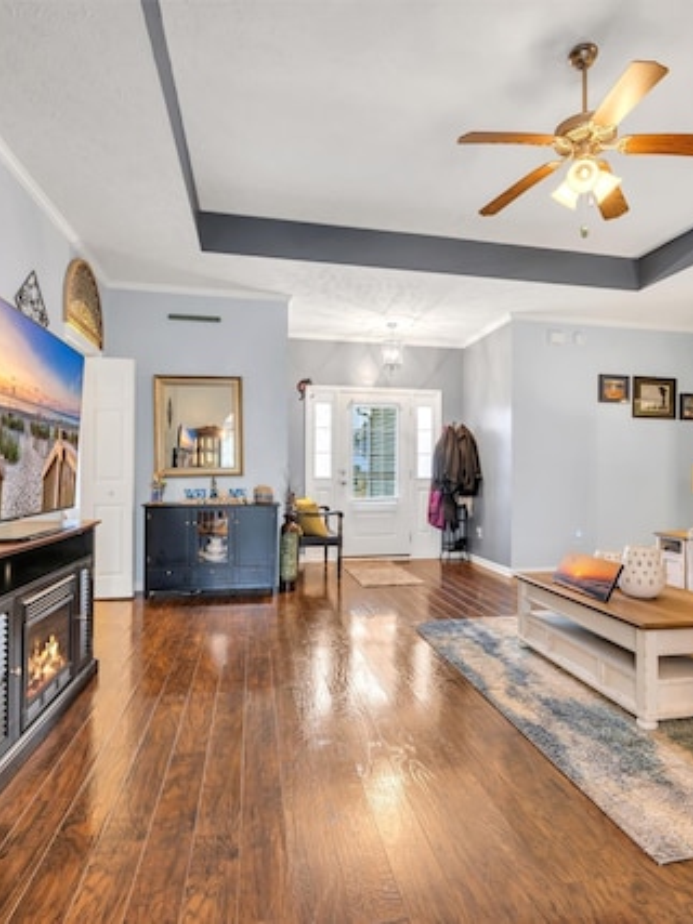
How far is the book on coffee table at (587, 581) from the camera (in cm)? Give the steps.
Opposite edges: (559, 563), (617, 587)
True size ≈ 31.3 cm
Size in the image = sqrt((617 - 559)^2 + (587 - 563)^2) = 63 px
Focal length ≈ 570 px
Distance from the camera = focal length * true size / size in the image = 570 * 31.3 / 63 = 283.2 cm
